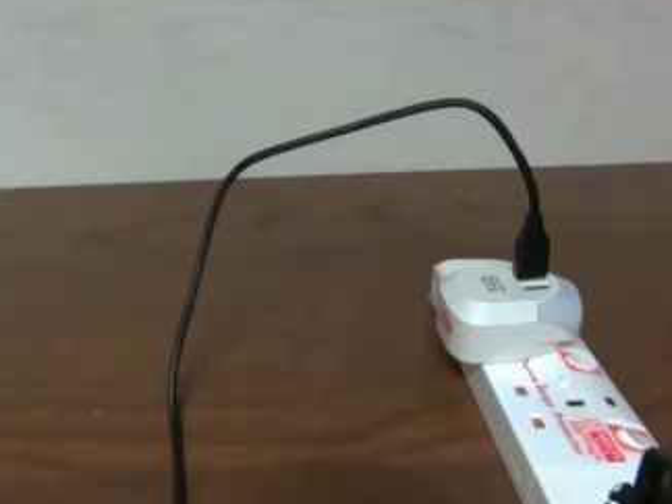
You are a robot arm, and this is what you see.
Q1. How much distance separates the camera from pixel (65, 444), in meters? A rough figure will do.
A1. ~0.32 m

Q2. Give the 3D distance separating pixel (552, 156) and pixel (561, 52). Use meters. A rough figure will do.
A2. ~0.10 m

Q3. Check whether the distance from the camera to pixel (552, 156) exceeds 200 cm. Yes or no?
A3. No

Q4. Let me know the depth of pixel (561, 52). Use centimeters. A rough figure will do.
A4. ~62 cm

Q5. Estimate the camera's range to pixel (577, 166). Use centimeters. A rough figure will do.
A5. ~65 cm

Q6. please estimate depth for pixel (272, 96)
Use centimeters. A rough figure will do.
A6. ~59 cm

